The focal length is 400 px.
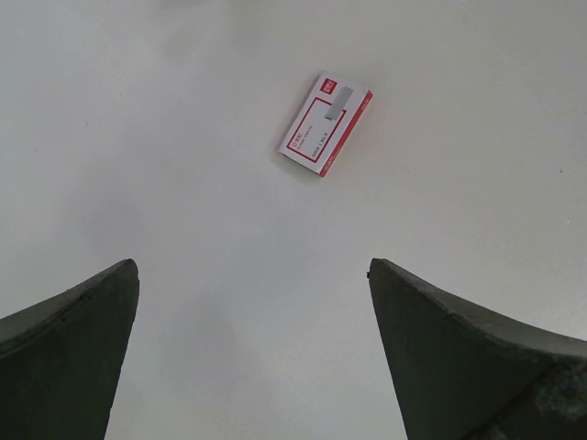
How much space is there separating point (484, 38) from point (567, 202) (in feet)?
0.386

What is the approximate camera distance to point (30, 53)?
1.324 feet

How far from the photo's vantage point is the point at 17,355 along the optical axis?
6.9cm

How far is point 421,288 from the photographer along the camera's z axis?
0.373 feet

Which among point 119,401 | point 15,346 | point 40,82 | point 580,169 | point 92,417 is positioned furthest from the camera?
point 40,82

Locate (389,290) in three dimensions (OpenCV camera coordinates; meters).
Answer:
(0.031, 0.023, 0.132)

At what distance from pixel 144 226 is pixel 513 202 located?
0.920 ft

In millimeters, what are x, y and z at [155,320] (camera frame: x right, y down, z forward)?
(-118, 85, 327)

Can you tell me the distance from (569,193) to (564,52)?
88 millimetres

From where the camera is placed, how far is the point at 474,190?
265mm

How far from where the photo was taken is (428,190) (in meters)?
0.273

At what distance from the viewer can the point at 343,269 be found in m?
0.285

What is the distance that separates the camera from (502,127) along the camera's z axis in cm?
26.4

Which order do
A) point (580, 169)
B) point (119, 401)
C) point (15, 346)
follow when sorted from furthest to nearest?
point (119, 401)
point (580, 169)
point (15, 346)

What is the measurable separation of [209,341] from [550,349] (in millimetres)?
275

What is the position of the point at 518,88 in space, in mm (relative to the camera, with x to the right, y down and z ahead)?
(142, -83, 263)

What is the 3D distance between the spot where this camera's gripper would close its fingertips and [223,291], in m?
0.171

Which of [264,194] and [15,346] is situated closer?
[15,346]

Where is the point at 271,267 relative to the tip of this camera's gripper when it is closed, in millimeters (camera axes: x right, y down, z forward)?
(-2, 17, 152)

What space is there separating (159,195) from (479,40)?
0.875ft

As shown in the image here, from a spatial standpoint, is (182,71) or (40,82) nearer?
(182,71)

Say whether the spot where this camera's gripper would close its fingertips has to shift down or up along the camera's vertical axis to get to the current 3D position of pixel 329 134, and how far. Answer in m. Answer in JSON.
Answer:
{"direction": "up", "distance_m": 0.081}

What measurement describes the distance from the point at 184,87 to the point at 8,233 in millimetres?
248

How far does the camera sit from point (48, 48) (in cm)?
39.6

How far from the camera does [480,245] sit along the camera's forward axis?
26.1 cm

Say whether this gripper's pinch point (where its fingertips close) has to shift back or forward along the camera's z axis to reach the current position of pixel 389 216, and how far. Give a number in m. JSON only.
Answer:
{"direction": "forward", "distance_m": 0.131}

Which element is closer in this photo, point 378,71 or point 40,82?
point 378,71
